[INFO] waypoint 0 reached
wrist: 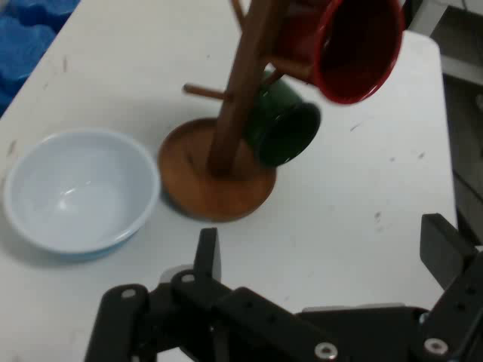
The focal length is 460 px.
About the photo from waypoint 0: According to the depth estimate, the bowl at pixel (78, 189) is 50.0 cm from the camera.
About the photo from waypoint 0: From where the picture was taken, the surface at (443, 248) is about 15.6 cm away.
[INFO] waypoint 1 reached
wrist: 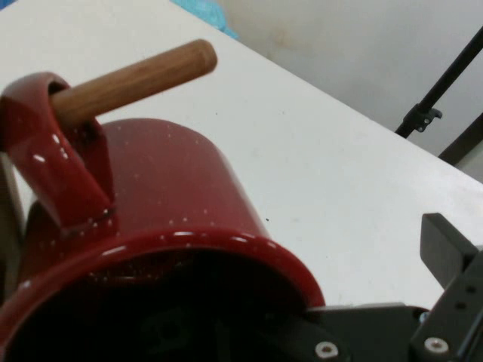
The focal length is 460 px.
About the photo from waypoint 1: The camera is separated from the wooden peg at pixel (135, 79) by 12.1 cm.
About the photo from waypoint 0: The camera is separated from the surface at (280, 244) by 53.2 cm.
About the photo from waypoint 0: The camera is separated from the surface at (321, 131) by 64.2 cm.
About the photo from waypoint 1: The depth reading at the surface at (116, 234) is 11.8 cm.
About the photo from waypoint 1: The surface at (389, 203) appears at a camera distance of 49.3 cm.
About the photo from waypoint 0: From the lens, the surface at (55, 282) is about 46.0 cm away.
